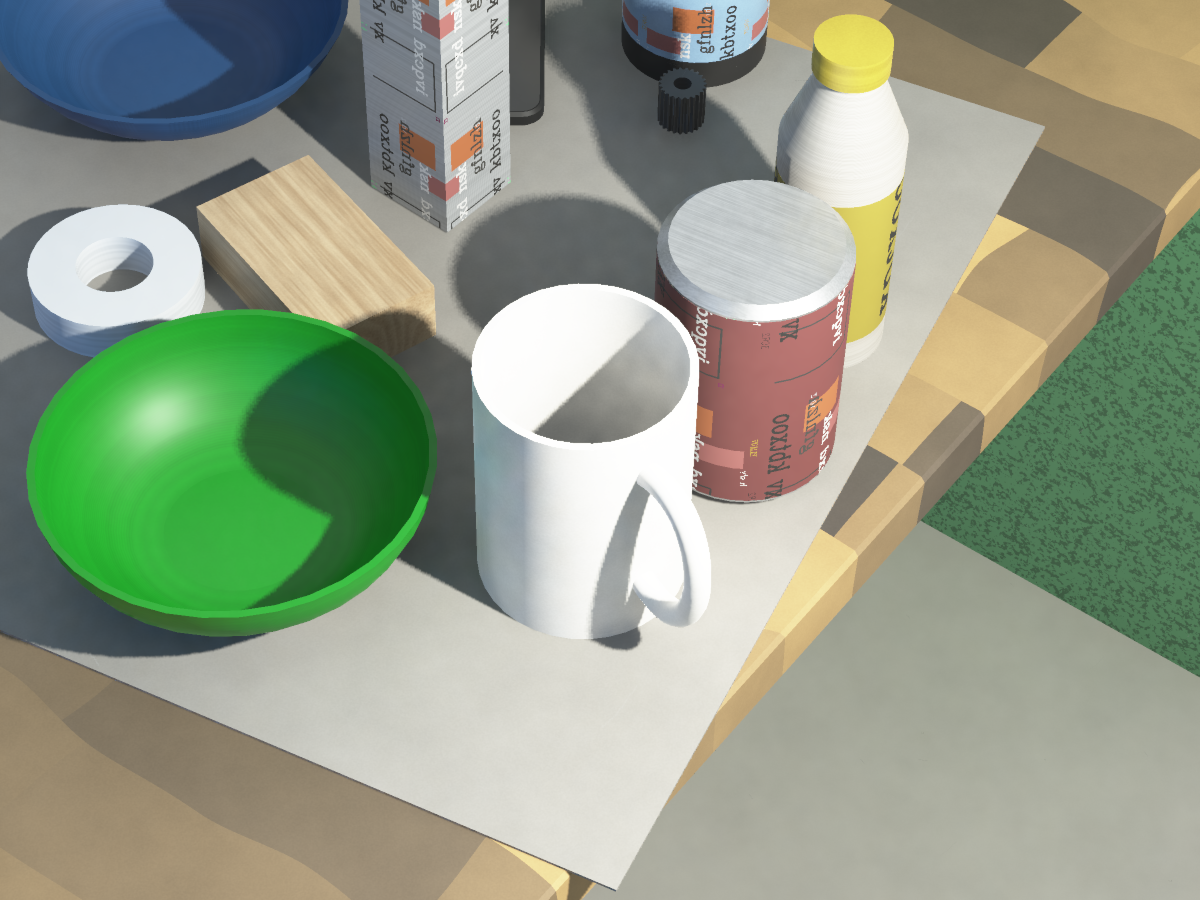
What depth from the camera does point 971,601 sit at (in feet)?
6.45

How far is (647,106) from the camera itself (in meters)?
1.23

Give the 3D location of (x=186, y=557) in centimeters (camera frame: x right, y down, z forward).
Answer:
(-15.8, 4.1, 105.1)

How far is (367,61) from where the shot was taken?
1137mm

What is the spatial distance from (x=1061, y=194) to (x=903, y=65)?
0.10 m

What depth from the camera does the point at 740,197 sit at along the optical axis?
103.3 cm

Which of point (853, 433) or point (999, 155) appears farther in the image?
point (999, 155)

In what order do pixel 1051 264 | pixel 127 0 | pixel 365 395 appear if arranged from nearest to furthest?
pixel 365 395, pixel 1051 264, pixel 127 0

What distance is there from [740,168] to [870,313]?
126 millimetres

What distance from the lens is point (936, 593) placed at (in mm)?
1970

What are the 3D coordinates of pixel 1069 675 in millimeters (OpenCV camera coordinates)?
(328, 158, 1924)

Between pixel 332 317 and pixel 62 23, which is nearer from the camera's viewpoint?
pixel 332 317

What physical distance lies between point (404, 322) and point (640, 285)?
0.10 meters

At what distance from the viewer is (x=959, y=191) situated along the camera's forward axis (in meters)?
1.20

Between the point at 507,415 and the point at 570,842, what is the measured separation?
0.17 meters

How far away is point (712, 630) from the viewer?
40.80 inches

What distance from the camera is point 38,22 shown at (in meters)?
1.23

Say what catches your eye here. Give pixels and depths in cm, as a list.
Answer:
- bowl (166, 59): 124.0 cm
